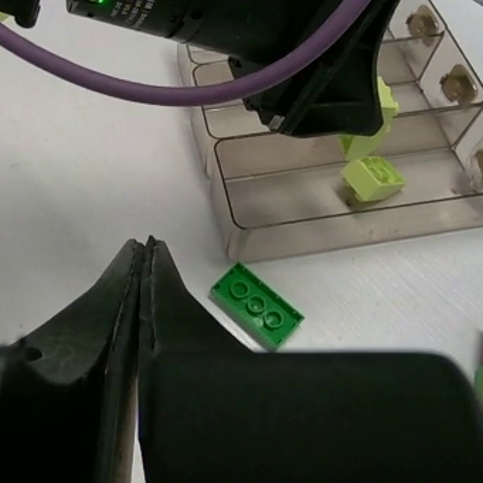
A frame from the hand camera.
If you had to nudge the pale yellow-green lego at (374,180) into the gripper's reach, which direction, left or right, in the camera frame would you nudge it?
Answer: left
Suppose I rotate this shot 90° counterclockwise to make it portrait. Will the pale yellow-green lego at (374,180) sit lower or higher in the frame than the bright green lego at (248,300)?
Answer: higher
